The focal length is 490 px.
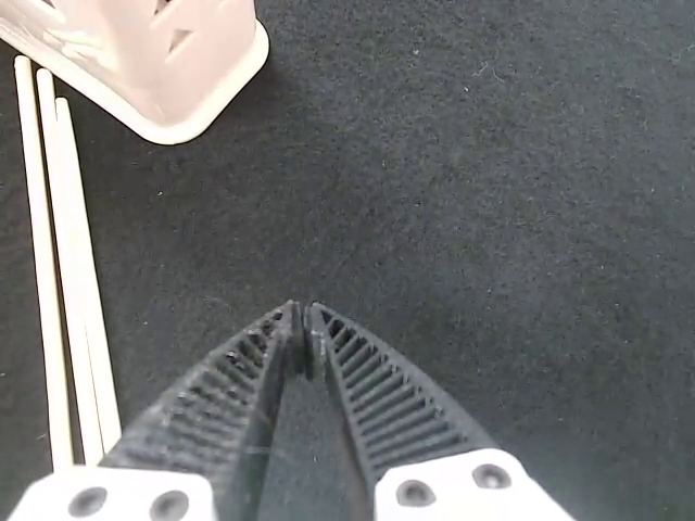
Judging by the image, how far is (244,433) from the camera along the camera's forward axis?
91mm

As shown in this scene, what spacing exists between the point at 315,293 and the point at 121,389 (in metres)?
0.076

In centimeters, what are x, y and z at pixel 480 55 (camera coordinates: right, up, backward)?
(6.1, 8.7, -21.8)

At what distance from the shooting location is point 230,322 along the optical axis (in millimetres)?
182

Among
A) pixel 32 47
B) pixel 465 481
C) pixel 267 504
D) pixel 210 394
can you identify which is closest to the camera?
pixel 465 481

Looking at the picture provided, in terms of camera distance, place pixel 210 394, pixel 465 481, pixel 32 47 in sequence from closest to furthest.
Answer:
1. pixel 465 481
2. pixel 210 394
3. pixel 32 47

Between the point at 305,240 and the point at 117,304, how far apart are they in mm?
73

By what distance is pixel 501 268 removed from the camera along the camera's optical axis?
0.629ft

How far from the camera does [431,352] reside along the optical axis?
0.182 m

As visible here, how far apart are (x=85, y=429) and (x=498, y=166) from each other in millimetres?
184

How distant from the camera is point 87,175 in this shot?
0.197 metres

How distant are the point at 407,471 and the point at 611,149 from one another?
18.2 cm

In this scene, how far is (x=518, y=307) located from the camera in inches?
7.39

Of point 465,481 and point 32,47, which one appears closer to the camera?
point 465,481

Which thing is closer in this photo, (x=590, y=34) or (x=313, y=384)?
(x=313, y=384)

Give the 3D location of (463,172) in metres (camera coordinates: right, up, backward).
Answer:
(0.050, 0.033, -0.202)

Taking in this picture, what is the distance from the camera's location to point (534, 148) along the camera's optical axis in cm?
20.6

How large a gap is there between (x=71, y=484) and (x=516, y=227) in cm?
17.0

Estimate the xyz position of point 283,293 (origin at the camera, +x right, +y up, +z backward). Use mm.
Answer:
(-22, -15, -186)

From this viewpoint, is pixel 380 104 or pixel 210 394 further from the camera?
pixel 380 104

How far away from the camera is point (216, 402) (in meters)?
0.099

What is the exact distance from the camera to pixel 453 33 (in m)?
0.221

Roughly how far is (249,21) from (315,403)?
14.6 cm
